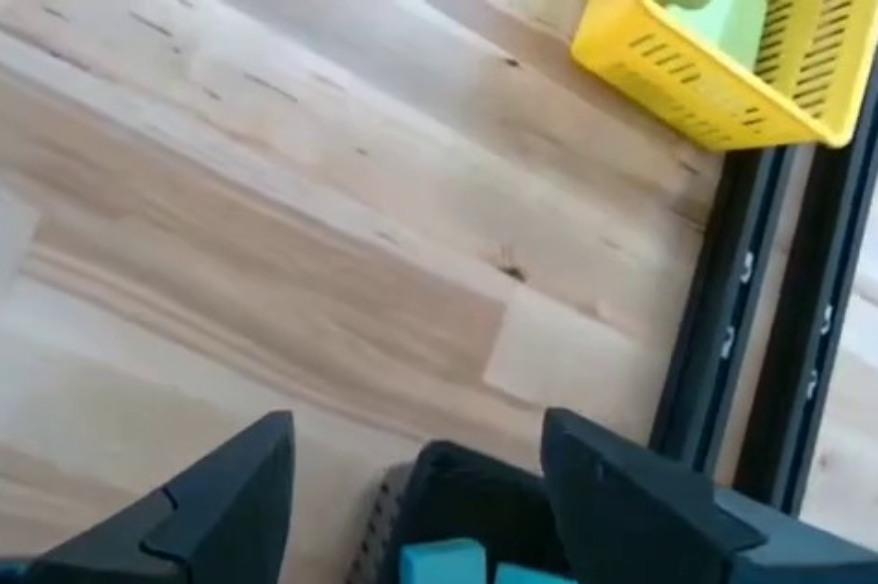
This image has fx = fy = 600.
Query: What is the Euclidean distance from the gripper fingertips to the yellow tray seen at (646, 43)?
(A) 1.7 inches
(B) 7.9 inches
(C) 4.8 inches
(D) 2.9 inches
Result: (B) 7.9 inches
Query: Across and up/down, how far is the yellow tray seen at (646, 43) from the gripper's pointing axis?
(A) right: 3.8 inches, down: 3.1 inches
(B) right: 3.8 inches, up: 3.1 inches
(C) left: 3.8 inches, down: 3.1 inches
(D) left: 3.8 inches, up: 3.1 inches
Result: (B) right: 3.8 inches, up: 3.1 inches
